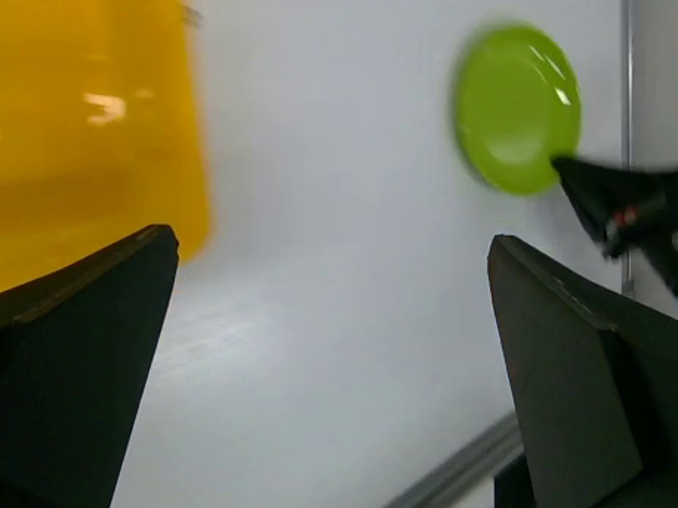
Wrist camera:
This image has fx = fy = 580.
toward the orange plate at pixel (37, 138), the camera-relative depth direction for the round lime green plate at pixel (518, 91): closer
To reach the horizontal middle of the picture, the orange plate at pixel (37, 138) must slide right.
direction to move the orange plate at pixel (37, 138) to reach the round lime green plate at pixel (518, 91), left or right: right
